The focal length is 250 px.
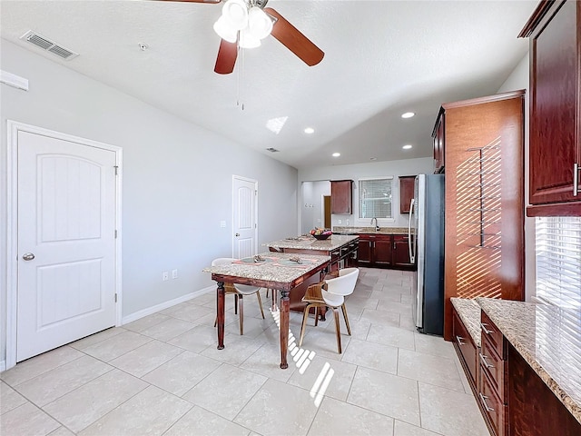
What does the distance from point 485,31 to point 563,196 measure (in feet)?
5.17

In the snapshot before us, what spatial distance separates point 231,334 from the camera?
2.69 m

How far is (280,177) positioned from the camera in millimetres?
6539

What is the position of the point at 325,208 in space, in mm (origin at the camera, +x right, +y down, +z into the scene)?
(1336, -364, 9391)

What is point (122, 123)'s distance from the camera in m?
2.93

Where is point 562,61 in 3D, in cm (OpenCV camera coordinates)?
(125, -72, 112)

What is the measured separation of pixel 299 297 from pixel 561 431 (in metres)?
2.46

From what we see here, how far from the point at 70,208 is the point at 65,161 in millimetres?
474

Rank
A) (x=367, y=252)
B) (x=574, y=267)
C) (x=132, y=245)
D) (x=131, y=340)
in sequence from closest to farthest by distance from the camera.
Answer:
(x=574, y=267) < (x=131, y=340) < (x=132, y=245) < (x=367, y=252)

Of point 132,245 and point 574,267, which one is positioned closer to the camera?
point 574,267

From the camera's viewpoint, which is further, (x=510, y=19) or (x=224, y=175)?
(x=224, y=175)

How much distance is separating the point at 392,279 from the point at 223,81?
15.2ft

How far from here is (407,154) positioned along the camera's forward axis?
19.0 feet

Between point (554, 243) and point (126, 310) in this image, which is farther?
point (126, 310)

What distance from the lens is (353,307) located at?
3.51 metres

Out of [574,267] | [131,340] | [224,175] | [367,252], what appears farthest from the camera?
[367,252]

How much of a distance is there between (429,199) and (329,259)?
1268 millimetres

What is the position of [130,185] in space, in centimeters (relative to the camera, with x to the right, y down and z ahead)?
(-197, -40, 302)

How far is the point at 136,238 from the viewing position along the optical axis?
3100 mm

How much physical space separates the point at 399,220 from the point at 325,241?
328cm

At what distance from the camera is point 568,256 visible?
62.6 inches

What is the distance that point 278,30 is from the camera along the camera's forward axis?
149 cm

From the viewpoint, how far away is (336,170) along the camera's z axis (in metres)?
7.05
